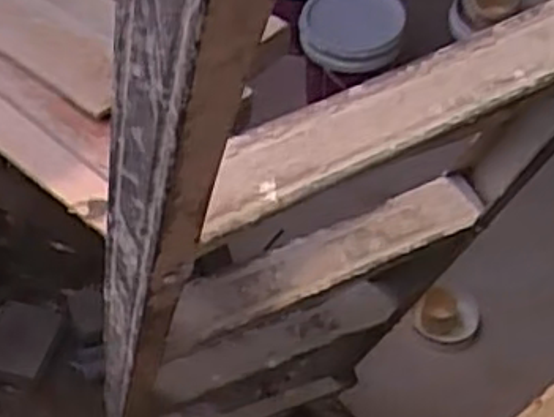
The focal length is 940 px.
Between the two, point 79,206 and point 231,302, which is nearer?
point 79,206

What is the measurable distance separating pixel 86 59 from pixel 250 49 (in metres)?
0.580

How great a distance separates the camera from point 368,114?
0.763 meters

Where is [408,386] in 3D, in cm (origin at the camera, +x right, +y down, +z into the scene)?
(30.9, 42.1, 227.5)

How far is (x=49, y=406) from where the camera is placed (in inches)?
82.87

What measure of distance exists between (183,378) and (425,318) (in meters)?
0.959

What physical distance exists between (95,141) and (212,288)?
0.243 m

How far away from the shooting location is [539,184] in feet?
6.740

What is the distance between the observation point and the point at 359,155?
74.5cm

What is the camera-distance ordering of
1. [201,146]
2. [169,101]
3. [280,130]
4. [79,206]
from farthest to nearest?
1. [79,206]
2. [280,130]
3. [201,146]
4. [169,101]

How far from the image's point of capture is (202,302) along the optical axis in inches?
41.81

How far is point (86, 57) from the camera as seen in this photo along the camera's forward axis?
0.980 meters

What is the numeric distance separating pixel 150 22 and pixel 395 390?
1.950 m

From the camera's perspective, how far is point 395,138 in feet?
2.473

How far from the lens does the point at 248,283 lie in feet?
3.561

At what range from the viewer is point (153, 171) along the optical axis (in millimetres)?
566

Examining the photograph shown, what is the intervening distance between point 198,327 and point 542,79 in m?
0.472

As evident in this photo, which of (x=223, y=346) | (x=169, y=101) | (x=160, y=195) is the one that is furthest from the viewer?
(x=223, y=346)

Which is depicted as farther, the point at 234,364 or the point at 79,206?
the point at 234,364

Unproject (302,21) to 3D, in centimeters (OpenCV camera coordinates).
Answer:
(6.3, -47.8, 243.7)

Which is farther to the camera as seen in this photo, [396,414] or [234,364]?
[396,414]

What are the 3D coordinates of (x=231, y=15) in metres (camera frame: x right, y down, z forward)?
(-0.019, -0.081, 0.394)

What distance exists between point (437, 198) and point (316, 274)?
0.185 metres
